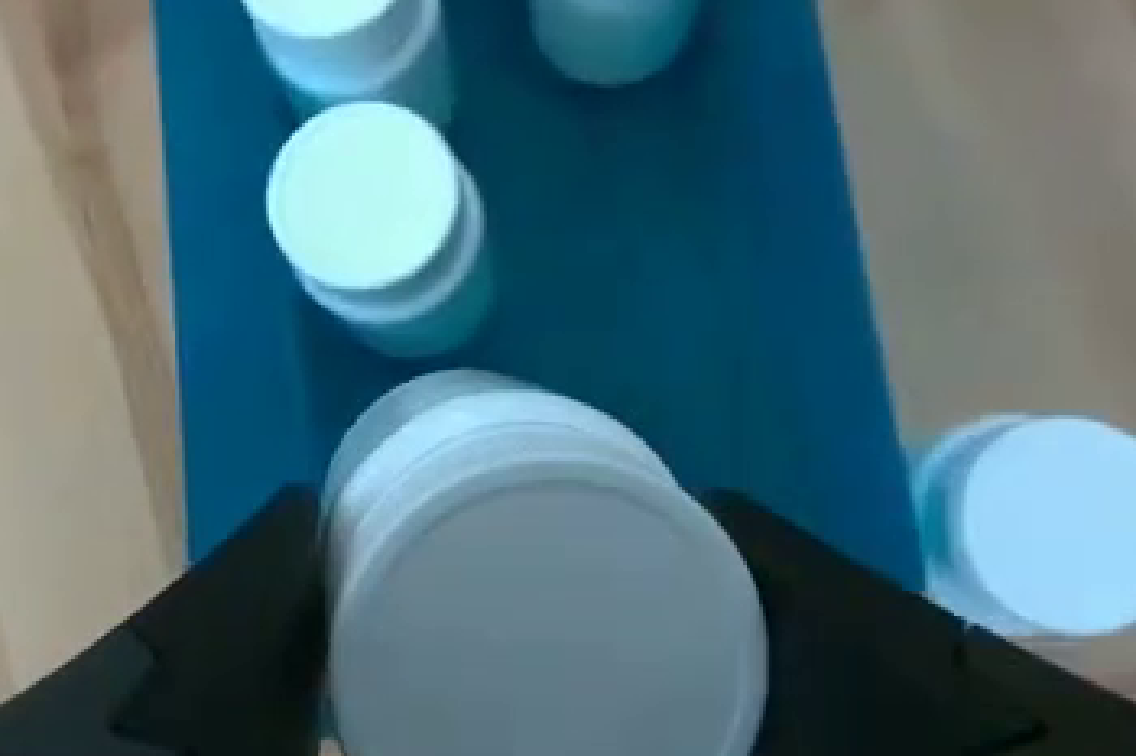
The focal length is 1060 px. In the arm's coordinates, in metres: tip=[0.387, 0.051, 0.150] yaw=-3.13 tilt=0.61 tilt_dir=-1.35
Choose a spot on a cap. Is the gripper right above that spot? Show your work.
Cap: at (550, 647)
Spot straight below the gripper: (515, 543)
Gap right in the picture ≈ 0.005 m
Gap up in the picture ≈ -0.010 m
Picture right, in the arm's axes = (cos(yaw), sin(yaw)) = (cos(-3.13), sin(-3.13)) = (-1.000, -0.012)
Picture up, in the arm's axes = (-sin(yaw), cos(yaw)) = (0.012, -1.000)
Move = gap right · picture right + gap up · picture up = 0.005 · (-1.000, -0.012) + (-0.010) · (0.012, -1.000) = (-0.005, 0.010) m
Goal = tip + move = (0.387, 0.051) + (-0.005, 0.010) = (0.382, 0.061) m
Distance to move = √((-0.005)² + 0.010²) = 0.011 m
Lined up (within 0.02 m)? 0.011 < 0.02, so yes
